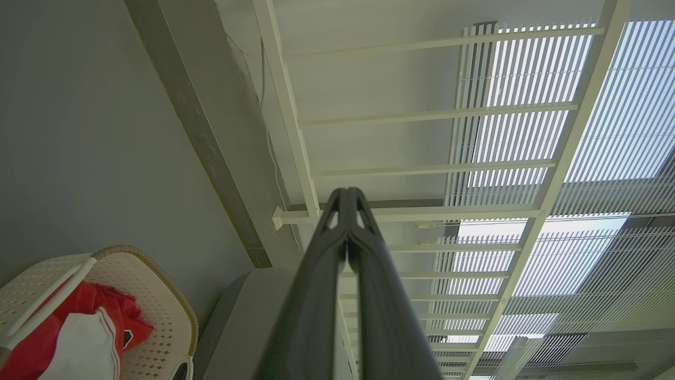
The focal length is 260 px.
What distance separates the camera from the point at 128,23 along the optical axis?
496 millimetres

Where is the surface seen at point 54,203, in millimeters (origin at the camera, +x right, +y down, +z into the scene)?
(-424, 33, 364)

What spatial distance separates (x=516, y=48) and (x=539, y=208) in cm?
53.6

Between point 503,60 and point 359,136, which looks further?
point 359,136

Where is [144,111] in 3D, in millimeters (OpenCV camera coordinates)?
(-405, -149, 533)

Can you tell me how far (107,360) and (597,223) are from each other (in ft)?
5.400

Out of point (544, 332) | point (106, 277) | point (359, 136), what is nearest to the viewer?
point (106, 277)

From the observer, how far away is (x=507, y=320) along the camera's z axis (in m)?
1.466

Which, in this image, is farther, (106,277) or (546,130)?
(546,130)

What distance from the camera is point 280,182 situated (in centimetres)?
106.4

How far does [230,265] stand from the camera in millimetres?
814

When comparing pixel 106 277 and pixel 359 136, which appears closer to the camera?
pixel 106 277

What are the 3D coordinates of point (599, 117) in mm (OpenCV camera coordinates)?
(958, -231, 873)

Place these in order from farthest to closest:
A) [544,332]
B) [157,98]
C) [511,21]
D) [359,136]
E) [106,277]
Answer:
[544,332]
[359,136]
[511,21]
[157,98]
[106,277]

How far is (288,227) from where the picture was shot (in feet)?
3.758

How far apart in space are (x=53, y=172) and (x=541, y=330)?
224.5 centimetres

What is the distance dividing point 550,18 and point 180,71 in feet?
3.368

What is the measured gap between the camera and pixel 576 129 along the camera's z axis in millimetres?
693

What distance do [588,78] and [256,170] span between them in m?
0.988

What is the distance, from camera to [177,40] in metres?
0.535

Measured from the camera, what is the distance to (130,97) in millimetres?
502

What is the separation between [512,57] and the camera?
0.753 meters

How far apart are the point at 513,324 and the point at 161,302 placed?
6.094 ft
